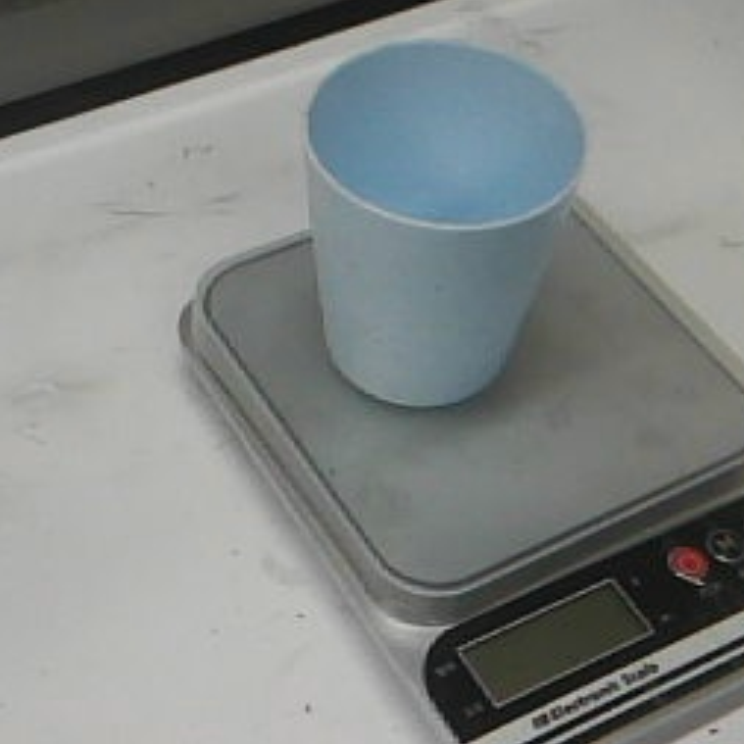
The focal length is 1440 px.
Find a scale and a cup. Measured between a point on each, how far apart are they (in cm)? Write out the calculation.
Scale: pixel (583, 554), depth ≈ 42.0 cm
Cup: pixel (445, 151), depth ≈ 42.2 cm
Offset across the image ≈ 12.4 cm
Depth offset = 42.2 − 42.0 = 0.2 cm
Distance = √(offset across the image² + depth offset²) = √(12.4² + 0.2²) = 12.4 cm
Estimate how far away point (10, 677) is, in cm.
41.6
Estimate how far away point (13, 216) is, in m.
0.531
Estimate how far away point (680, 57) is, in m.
0.607
